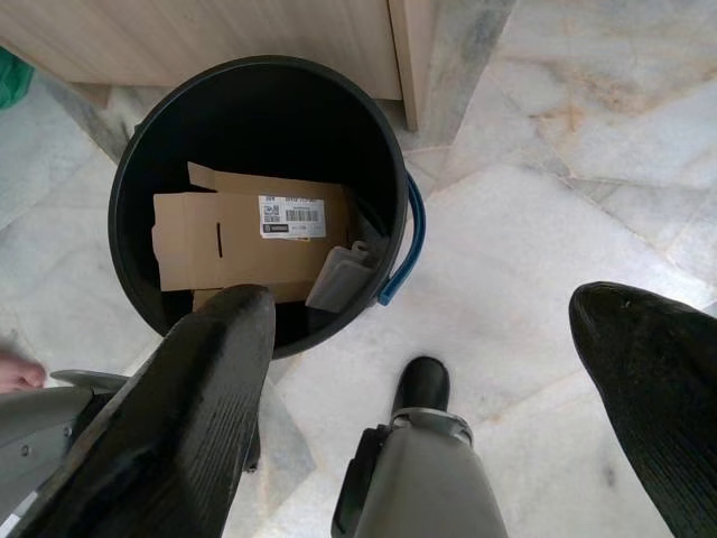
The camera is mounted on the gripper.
What's the distance from my viewpoint to the flattened cardboard box located at (225, 237) (cm)? No need to be exact.

52

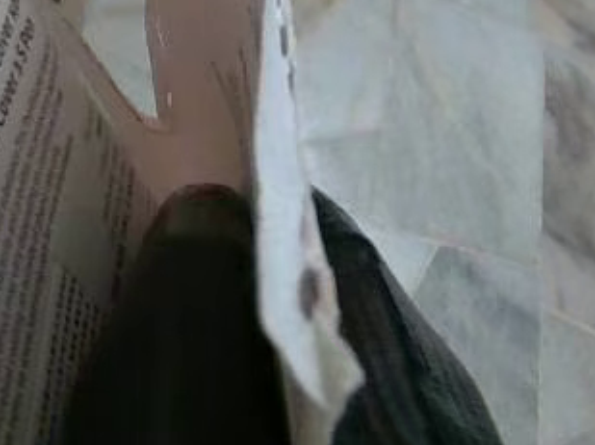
What's the distance from my viewpoint to the point at (51, 199) (cm)? No need to be exact.

8

